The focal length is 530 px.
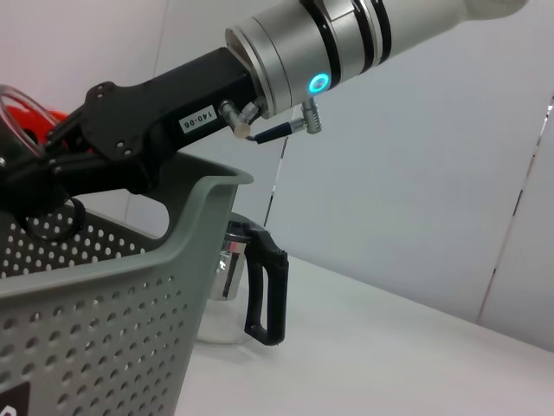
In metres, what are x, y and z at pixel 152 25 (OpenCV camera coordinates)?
(-0.126, -0.199, 0.569)

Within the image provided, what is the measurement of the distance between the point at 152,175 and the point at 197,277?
8.0 centimetres

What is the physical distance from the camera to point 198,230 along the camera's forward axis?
0.27 meters

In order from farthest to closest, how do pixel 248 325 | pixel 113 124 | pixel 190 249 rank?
pixel 248 325 → pixel 113 124 → pixel 190 249

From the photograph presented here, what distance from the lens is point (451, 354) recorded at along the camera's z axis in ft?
2.19

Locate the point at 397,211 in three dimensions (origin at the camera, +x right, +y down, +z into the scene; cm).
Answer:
(21.1, -0.1, 87.6)

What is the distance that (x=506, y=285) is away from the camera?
2.709 ft

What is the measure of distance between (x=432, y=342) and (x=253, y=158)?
0.42 m

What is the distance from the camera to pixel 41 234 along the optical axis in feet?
1.32

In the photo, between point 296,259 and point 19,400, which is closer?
point 19,400

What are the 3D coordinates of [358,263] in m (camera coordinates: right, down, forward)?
(0.152, 0.089, 0.909)

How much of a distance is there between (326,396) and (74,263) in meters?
0.25

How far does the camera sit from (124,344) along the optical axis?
24.3 cm

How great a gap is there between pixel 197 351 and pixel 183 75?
0.28 m

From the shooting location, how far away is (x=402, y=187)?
87.0cm

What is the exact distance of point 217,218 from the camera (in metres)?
0.29

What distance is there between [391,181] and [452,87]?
0.17m

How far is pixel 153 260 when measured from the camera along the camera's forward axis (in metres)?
0.23

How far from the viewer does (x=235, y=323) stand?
0.55 metres

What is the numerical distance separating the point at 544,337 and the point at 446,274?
0.17 metres

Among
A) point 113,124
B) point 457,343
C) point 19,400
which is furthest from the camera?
point 457,343

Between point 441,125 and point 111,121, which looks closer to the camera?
point 111,121

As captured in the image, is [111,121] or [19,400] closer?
[19,400]
